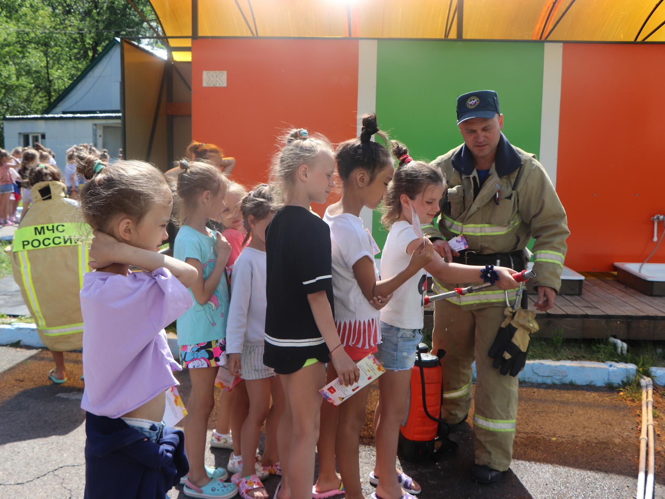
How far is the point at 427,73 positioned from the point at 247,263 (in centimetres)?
435

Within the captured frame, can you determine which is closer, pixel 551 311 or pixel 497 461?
pixel 497 461

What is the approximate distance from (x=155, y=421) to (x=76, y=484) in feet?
4.83

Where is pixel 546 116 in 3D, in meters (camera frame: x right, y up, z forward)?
(2.60, 1.61, 6.00)

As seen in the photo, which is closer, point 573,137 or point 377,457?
point 377,457

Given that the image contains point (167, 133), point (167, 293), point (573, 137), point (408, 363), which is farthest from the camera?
point (167, 133)

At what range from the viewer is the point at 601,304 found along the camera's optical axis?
4858 mm

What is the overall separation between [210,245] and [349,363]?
1.10 meters

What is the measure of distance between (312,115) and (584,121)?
3.31 meters

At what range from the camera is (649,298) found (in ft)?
16.9

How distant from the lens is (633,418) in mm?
3554

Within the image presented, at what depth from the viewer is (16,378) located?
13.7ft

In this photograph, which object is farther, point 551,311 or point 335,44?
point 335,44

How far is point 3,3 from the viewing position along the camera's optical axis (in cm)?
3181

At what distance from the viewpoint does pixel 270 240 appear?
2.17 metres

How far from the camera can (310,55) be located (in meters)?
6.15

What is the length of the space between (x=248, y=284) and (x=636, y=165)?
18.0 feet

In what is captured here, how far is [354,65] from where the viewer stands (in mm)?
6119

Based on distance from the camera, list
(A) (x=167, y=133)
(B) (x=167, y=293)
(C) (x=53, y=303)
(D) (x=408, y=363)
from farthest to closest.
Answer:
(A) (x=167, y=133) → (C) (x=53, y=303) → (D) (x=408, y=363) → (B) (x=167, y=293)

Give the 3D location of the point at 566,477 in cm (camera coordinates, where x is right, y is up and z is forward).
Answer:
(135, -132, 286)

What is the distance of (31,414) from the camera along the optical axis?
357 centimetres

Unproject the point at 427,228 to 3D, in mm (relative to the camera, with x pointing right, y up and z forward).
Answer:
(606, 134, 3164)

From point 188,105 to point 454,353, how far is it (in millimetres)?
6703
